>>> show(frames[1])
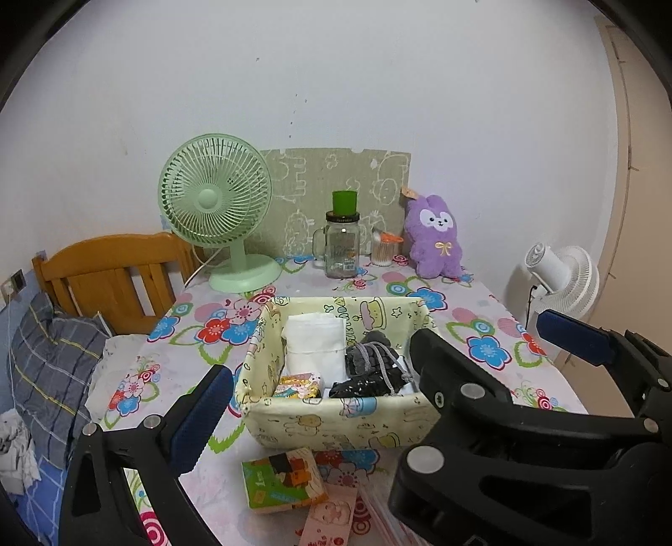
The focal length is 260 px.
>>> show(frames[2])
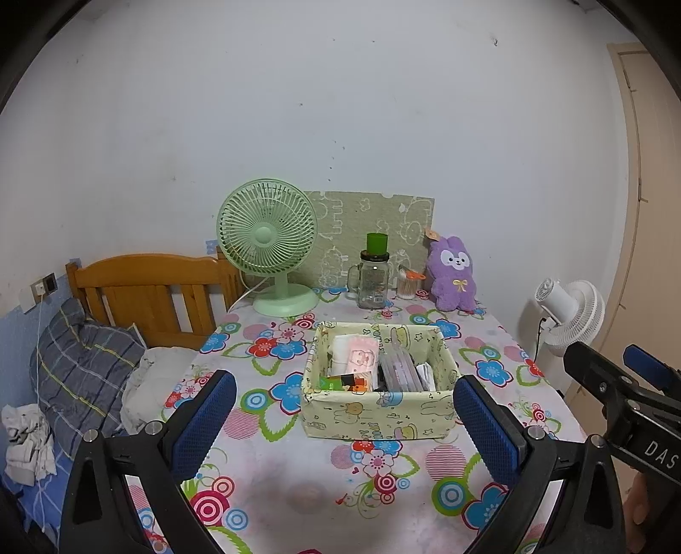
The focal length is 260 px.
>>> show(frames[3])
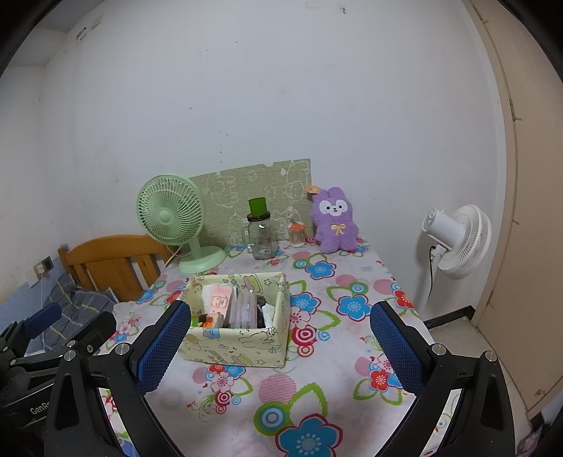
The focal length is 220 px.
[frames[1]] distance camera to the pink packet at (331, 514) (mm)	167
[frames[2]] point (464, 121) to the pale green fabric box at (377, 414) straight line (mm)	788
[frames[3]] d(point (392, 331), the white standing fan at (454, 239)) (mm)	750
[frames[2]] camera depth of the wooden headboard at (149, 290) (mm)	747
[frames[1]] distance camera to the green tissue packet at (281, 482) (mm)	183
